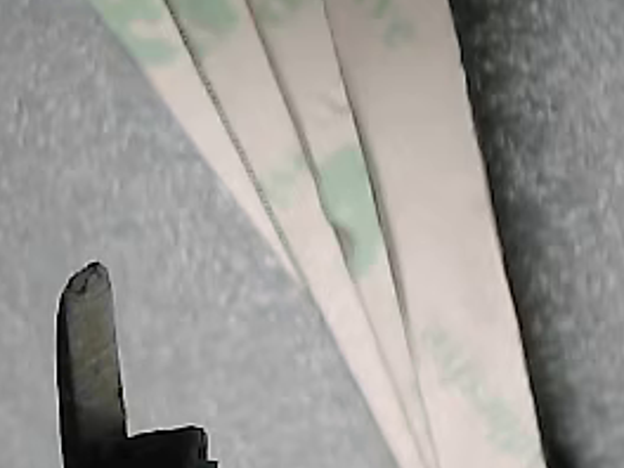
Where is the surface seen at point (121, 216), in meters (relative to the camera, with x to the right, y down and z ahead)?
(-0.022, -0.002, 0.190)

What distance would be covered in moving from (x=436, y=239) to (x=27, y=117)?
0.182 ft

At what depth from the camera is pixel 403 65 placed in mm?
145

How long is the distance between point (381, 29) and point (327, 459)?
7.8 centimetres

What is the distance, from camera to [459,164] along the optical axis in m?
0.150

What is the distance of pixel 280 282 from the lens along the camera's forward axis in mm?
194

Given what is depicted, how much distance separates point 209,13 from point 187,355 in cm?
5.6

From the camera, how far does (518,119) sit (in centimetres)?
18.2

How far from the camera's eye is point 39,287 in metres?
0.195

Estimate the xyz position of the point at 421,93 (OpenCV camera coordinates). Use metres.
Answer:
(0.010, -0.013, 0.146)

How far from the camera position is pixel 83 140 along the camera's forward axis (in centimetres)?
18.5

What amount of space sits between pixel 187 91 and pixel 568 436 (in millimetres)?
67

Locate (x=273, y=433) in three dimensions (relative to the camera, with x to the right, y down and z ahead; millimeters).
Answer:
(-5, 25, 204)

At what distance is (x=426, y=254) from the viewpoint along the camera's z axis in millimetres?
154

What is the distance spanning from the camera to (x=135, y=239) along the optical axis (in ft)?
0.628

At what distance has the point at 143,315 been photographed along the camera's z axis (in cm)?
19.6
